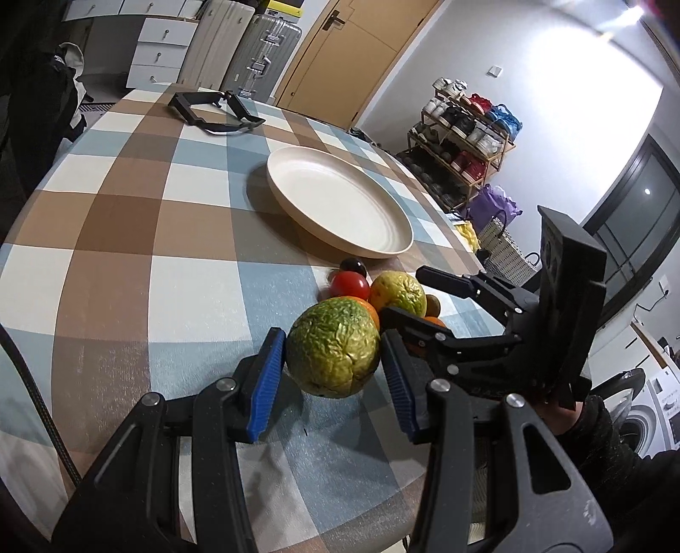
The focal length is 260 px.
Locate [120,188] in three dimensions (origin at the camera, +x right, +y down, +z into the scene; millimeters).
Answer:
(-186, -67, 164)

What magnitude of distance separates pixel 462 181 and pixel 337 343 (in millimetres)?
1721

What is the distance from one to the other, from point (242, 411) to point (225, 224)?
0.567ft

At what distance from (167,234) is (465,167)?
1.724m

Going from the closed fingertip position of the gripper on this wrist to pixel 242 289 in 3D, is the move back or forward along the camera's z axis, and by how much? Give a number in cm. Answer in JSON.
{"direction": "forward", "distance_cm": 4.4}

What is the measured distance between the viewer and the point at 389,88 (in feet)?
7.220

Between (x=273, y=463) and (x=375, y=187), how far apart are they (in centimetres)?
36.0

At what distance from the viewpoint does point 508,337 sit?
5.70 inches

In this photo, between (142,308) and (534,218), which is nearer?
(142,308)

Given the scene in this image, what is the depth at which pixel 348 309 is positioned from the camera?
0.117 m

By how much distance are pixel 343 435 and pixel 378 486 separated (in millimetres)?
46

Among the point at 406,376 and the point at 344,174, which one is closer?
the point at 406,376

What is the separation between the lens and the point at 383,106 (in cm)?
227.5

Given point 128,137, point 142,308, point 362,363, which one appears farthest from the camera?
point 128,137

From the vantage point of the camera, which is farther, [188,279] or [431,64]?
[431,64]

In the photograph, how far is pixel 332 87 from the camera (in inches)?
81.25

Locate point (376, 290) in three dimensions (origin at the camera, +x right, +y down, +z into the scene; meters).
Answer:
(0.034, 0.019, 0.203)

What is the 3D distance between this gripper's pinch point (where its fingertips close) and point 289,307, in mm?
65

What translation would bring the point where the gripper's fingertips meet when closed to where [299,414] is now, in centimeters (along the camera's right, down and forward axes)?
(-2.0, 5.3, 0.6)

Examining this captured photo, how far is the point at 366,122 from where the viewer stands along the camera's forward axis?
8.128ft

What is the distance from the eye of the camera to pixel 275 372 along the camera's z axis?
0.094 metres

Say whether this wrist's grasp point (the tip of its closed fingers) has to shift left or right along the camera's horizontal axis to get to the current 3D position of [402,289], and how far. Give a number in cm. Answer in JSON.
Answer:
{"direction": "right", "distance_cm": 5.3}

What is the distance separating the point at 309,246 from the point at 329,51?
2.380 m

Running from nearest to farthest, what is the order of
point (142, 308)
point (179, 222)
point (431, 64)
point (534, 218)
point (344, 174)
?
point (142, 308) < point (179, 222) < point (344, 174) < point (534, 218) < point (431, 64)

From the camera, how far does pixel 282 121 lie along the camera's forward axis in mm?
459

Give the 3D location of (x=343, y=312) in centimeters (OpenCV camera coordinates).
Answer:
(0.4, 2.0, 11.5)

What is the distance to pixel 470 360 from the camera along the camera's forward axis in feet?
0.456
